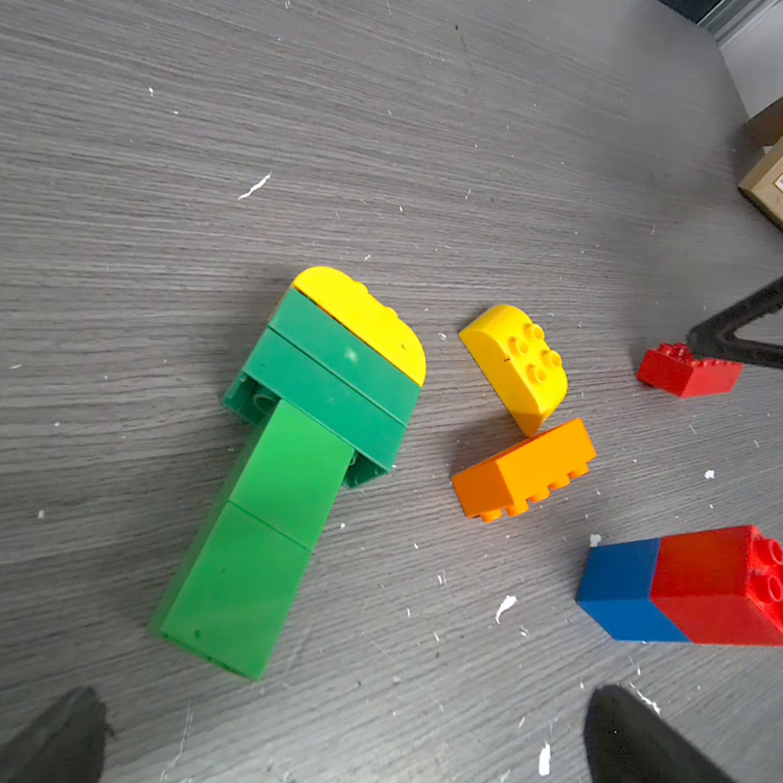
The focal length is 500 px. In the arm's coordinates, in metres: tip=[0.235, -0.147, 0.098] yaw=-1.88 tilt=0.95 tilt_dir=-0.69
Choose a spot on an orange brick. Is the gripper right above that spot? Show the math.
Orange brick: pixel (536, 467)
Going straight down, the gripper lands at: (218, 692)
Gap right in the image ≈ 0.122 m
Gap up in the image ≈ 0.079 m
Image right, in the arm's axes = (cos(yaw), sin(yaw)) = (cos(-1.88), sin(-1.88)) = (-0.304, -0.953)
Image up, in the arm's axes = (-sin(yaw), cos(yaw)) = (0.953, -0.304)
Move = gap right · image right + gap up · image up = 0.122 · (-0.304, -0.953) + 0.079 · (0.953, -0.304) = (0.038, -0.140) m
Target = tip + move = (0.235, -0.147) + (0.038, -0.140) = (0.273, -0.287) m
Distance to move = √(0.038² + (-0.140)²) = 0.145 m
Lined up (within 0.02 m)? 0.145 ≥ 0.02, so no
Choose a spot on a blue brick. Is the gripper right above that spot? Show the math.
Blue brick: pixel (616, 587)
Going straight down, the gripper lands at: (218, 692)
Gap right in the image ≈ 0.179 m
Gap up in the image ≈ 0.036 m
Image right, in the arm's axes = (cos(yaw), sin(yaw)) = (cos(-1.88), sin(-1.88)) = (-0.304, -0.953)
Image up, in the arm's axes = (-sin(yaw), cos(yaw)) = (0.953, -0.304)
Move = gap right · image right + gap up · image up = 0.179 · (-0.304, -0.953) + 0.036 · (0.953, -0.304) = (-0.020, -0.182) m
Target = tip + move = (0.235, -0.147) + (-0.020, -0.182) = (0.215, -0.329) m
Distance to move = √((-0.020)² + (-0.182)²) = 0.183 m
Lined up (within 0.02 m)? 0.183 ≥ 0.02, so no
